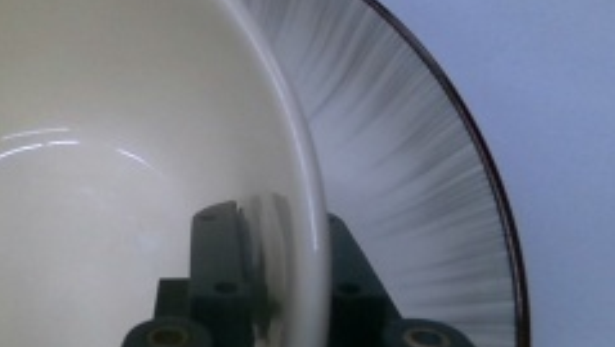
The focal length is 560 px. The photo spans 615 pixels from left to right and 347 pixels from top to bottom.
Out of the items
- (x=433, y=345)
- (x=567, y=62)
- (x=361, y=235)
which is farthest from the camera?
(x=567, y=62)

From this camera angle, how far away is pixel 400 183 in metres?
0.119

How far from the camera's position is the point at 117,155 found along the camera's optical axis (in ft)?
0.394

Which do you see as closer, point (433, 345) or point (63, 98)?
point (433, 345)

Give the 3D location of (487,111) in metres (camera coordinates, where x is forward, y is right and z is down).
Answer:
(0.144, 0.042, -0.014)

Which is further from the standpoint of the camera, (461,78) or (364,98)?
(461,78)

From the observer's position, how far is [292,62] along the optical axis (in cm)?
13.2

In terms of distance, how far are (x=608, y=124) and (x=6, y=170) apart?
5.51 inches

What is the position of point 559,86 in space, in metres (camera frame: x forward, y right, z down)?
(0.145, 0.058, -0.020)

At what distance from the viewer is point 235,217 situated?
3.51 inches

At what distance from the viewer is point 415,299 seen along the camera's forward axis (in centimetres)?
11.4

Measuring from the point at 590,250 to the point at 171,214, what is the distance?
9.2 centimetres

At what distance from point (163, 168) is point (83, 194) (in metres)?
0.021

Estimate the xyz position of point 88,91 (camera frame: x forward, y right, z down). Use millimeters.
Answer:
(113, -46, -17)

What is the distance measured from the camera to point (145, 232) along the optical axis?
0.113m

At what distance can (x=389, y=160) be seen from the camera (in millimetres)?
121

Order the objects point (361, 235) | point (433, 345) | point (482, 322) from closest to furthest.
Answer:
point (433, 345)
point (482, 322)
point (361, 235)

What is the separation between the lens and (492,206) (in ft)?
0.343

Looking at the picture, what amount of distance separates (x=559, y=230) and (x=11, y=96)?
0.126 m

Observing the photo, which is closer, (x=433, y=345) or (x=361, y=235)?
(x=433, y=345)

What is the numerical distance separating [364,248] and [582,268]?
4.9 cm

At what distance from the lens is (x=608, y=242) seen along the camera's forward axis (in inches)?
5.27

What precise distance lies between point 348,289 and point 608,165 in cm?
8.9
